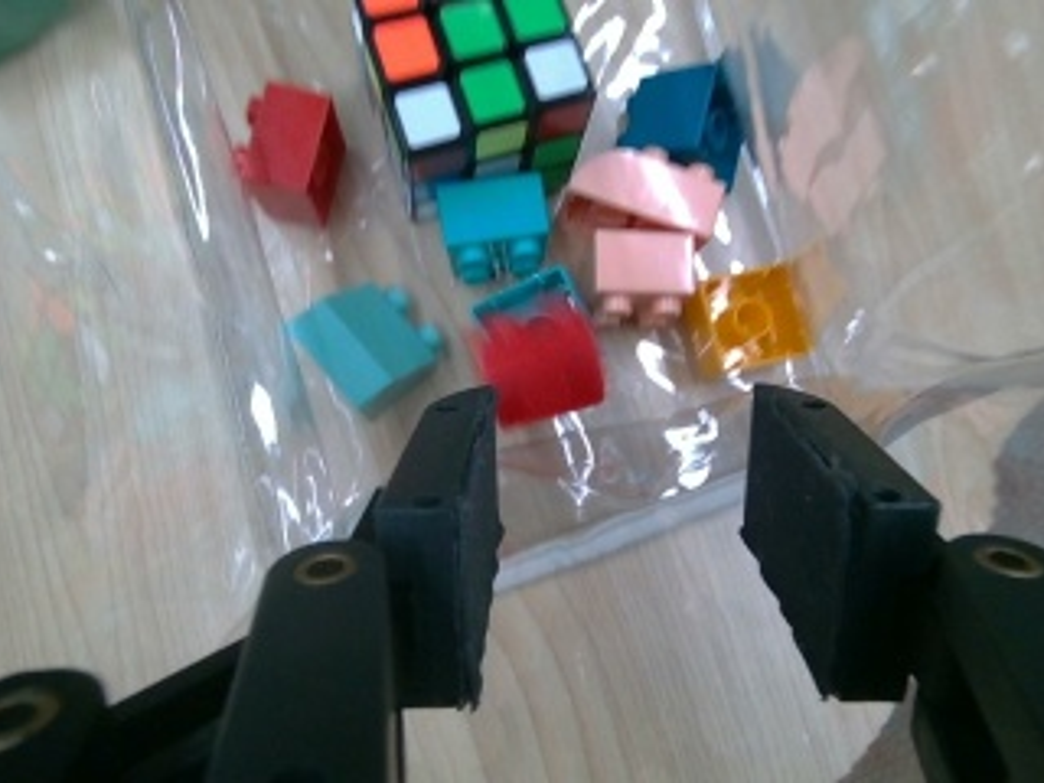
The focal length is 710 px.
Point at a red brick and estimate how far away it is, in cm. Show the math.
Pixel: (539, 360)
Edge pixels: (509, 286), (562, 413)
Apparent size = √((562 - 509)² + (413 - 286)²) = 138 px
True size ≈ 4.3 cm
Distance from the camera = focal length × true size / apparent size = 710 × 4.3 / 138 = 22.1 cm
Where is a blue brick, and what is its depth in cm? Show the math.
Pixel: (686, 109)
Edge pixels: (636, 90), (744, 136)
Apparent size = √((744 - 636)² + (136 - 90)²) = 117 px
True size ≈ 4.0 cm
Distance from the camera = focal length × true size / apparent size = 710 × 4.0 / 117 = 24.3 cm
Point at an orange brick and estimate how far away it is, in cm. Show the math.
Pixel: (752, 321)
Edge pixels: (688, 335), (804, 304)
Apparent size = √((804 - 688)² + (335 - 304)²) = 120 px
True size ≈ 3.9 cm
Distance from the camera = focal length × true size / apparent size = 710 × 3.9 / 120 = 23.1 cm
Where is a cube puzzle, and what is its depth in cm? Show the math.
Pixel: (477, 76)
Edge pixels: (383, 110), (583, 60)
Apparent size = √((583 - 383)² + (110 - 60)²) = 206 px
True size ≈ 5.5 cm
Distance from the camera = focal length × true size / apparent size = 710 × 5.5 / 206 = 19.0 cm
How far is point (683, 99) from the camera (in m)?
0.231
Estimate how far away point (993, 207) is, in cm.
27.6
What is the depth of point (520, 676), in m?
0.225
